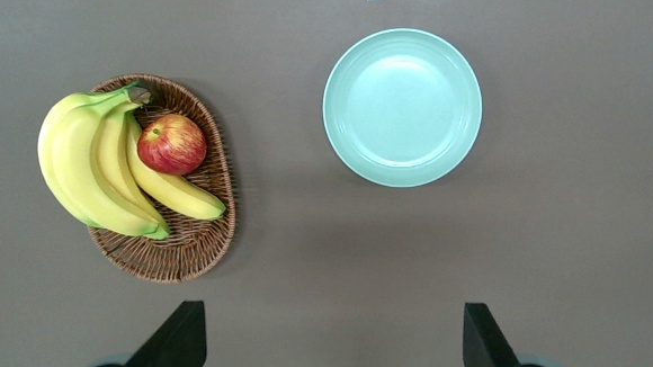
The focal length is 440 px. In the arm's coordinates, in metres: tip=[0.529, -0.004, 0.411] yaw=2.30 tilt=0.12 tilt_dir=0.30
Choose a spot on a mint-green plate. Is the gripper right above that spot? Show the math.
Mint-green plate: pixel (401, 99)
Where the gripper would land: (371, 133)
Gap right in the image ≈ 0.039 m
Gap up in the image ≈ 0.043 m
Image right, in the arm's axes = (cos(yaw), sin(yaw)) = (cos(2.30), sin(2.30)) = (-0.666, 0.746)
Image up, in the arm's axes = (-sin(yaw), cos(yaw)) = (-0.746, -0.666)
Move = gap right * image right + gap up * image up = 0.039 * (-0.666, 0.746) + 0.043 * (-0.746, -0.666) = (-0.058, 0.000) m
New position = tip + move = (0.529, -0.004) + (-0.058, 0.000) = (0.471, -0.004) m
Length of the move = sqrt((-0.058)^2 + 0.000^2) = 0.058 m
Lined up (within 0.02 m)? 0.058 >= 0.02, so no
